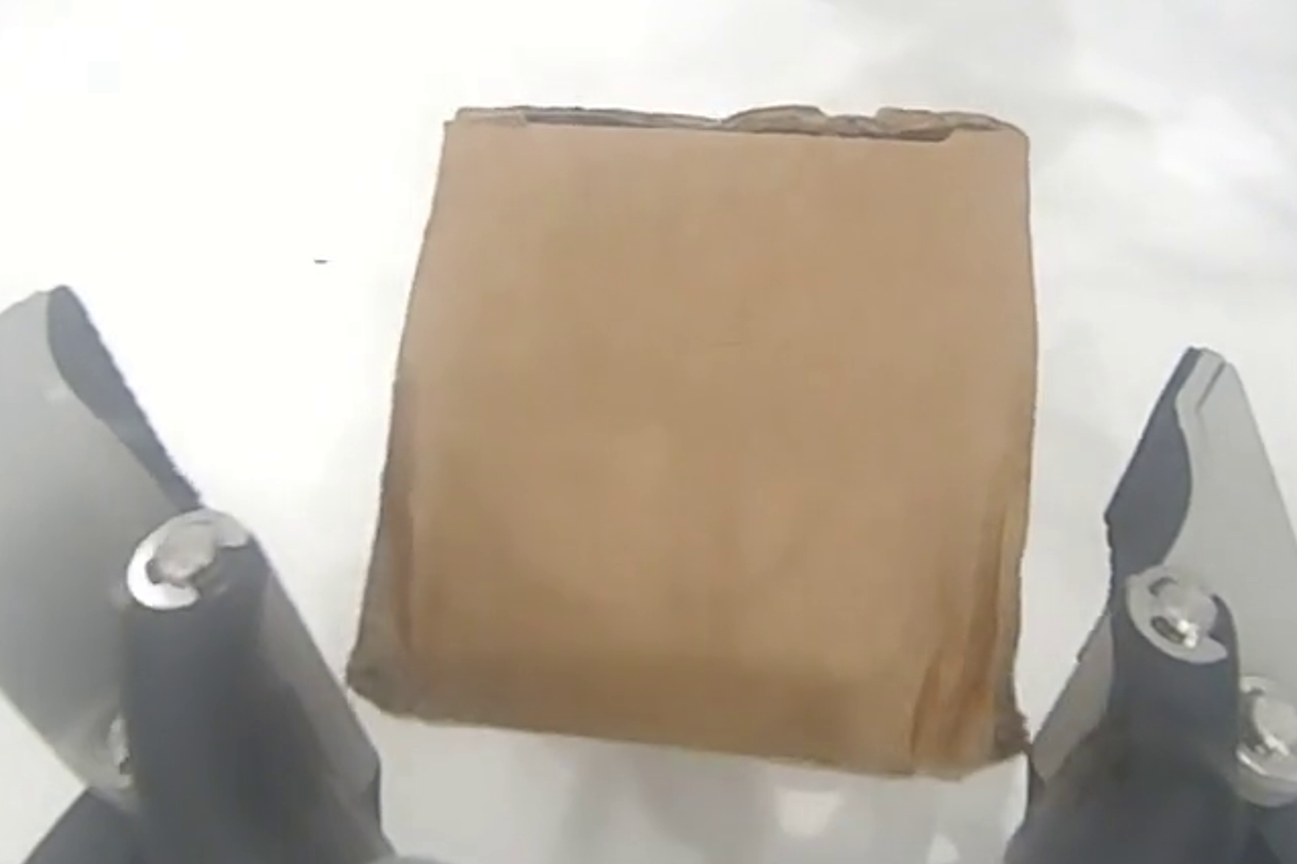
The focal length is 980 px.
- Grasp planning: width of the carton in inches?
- Just about 3.1 inches.
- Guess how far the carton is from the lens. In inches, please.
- It's roughly 4.6 inches from the lens.
